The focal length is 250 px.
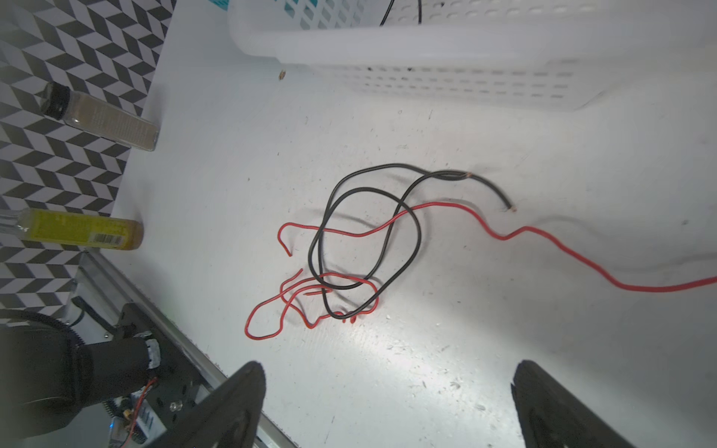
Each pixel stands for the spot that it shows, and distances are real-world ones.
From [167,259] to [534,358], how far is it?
465mm

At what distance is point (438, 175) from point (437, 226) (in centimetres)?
3.9

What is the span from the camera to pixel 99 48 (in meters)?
0.425

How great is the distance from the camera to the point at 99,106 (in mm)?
352

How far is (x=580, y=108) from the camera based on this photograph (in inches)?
6.42

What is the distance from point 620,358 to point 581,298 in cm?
3.3

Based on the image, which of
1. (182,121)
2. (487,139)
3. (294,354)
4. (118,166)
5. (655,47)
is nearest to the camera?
(655,47)

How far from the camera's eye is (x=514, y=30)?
102mm

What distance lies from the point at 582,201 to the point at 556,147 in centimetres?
3.9

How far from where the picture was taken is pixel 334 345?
0.231m

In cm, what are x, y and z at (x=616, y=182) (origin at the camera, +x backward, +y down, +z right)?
(-15.2, -2.8, 14.4)

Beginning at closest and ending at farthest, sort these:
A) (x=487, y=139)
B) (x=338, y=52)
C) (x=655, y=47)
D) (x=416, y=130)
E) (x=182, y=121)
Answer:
1. (x=655, y=47)
2. (x=338, y=52)
3. (x=487, y=139)
4. (x=416, y=130)
5. (x=182, y=121)

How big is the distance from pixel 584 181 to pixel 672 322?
8.3 cm

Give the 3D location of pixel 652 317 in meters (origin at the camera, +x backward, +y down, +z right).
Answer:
(-0.135, 0.044, 0.148)

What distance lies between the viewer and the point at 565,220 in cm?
16.2

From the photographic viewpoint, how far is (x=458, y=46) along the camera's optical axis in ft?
0.369

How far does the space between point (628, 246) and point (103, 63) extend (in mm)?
736

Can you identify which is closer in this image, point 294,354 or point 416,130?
point 416,130

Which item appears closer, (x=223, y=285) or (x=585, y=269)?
(x=585, y=269)

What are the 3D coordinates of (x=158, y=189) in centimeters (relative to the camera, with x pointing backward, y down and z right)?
(-41.6, -6.3, -36.8)

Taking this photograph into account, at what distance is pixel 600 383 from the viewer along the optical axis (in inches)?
5.52

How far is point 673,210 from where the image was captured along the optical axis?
0.137m

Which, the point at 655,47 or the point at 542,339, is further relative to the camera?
the point at 542,339
